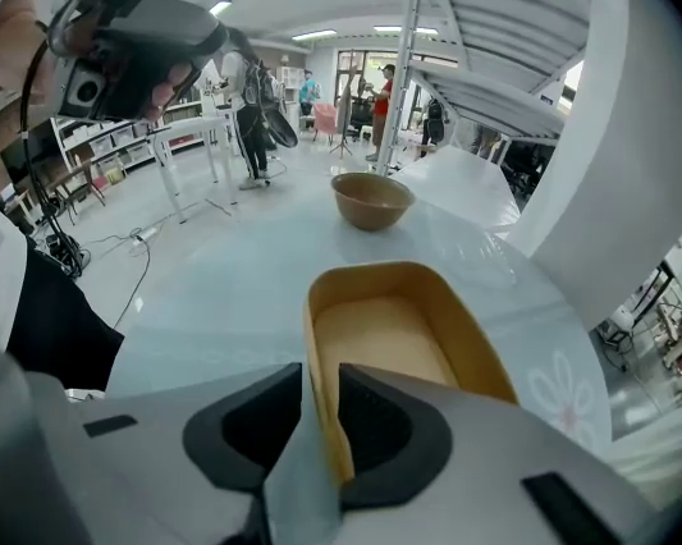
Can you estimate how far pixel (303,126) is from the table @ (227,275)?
roughly 4639 millimeters

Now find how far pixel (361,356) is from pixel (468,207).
roughly 758 millimeters

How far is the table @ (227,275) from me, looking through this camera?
roughly 174 millimeters

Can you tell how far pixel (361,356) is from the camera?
roughly 148 millimeters

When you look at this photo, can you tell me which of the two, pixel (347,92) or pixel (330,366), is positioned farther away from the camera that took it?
pixel (347,92)

